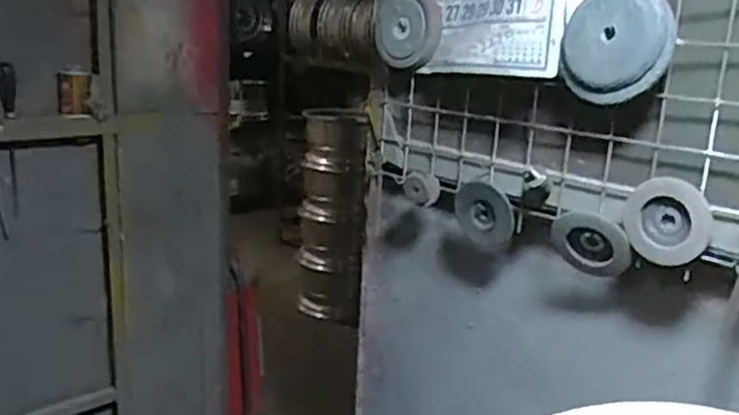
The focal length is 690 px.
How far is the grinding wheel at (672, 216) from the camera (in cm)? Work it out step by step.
Edges: (621, 220), (712, 220)
Real size ≈ 10.1 cm
Apparent size = 712 - 621 = 91 px
Depth = focal length · real size / apparent size = 690 · 10.1 / 91 = 76.6 cm
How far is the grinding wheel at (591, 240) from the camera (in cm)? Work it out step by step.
Edges: (552, 224), (631, 263)
Real size ≈ 11.1 cm
Apparent size = √((631 - 552)² + (263 - 224)²) = 88 px
Depth = focal length · real size / apparent size = 690 · 11.1 / 88 = 87.0 cm
